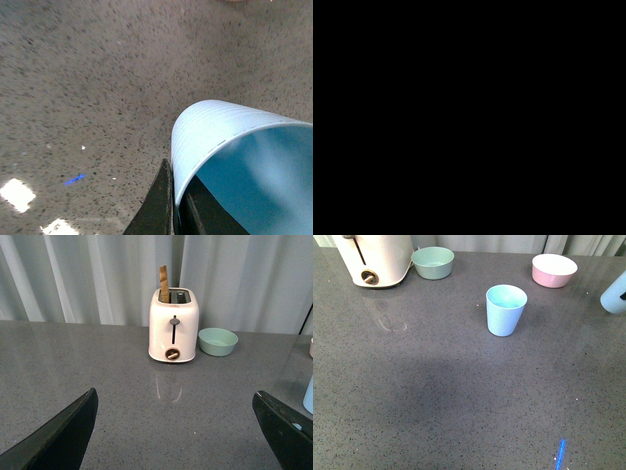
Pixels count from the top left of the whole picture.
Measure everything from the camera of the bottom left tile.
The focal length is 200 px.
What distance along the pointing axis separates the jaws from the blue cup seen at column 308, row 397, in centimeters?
23.2 cm
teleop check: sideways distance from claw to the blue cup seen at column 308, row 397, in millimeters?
Right by 313 mm
